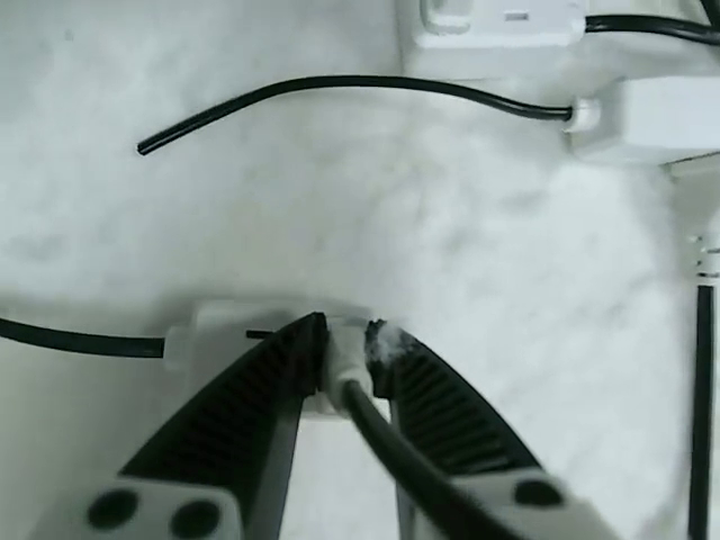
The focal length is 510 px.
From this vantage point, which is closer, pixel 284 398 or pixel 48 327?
pixel 284 398

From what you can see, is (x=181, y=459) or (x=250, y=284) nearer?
(x=181, y=459)

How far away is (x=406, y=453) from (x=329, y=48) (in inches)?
4.72

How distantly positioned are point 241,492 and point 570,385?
0.101 metres

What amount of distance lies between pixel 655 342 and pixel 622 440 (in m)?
0.030

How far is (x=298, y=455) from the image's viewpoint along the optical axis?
13.7 cm

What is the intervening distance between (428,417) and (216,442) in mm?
40

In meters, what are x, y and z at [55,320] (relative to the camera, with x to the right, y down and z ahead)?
(-0.084, 0.013, 0.137)

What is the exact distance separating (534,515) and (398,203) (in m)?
0.094

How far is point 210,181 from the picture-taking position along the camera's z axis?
0.145 m

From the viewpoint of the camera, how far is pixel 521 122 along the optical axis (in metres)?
0.154

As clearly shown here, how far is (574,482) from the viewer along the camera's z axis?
14.2cm

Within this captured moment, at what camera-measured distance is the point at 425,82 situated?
6.04 inches

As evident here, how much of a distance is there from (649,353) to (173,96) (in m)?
0.157

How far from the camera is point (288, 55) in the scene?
0.498 ft

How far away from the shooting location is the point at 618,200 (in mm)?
153

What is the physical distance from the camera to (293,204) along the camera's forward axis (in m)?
0.146

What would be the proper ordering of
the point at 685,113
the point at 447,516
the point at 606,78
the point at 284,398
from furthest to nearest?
the point at 606,78
the point at 685,113
the point at 284,398
the point at 447,516

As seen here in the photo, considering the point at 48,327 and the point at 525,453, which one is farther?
the point at 48,327

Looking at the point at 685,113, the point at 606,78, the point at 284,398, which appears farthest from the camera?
the point at 606,78

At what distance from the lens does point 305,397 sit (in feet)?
0.392

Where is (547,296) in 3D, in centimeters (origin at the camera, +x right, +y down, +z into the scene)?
(5.2, 0.8, 14.8)

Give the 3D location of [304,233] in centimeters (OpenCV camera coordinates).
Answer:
(-1.9, -1.1, 14.5)
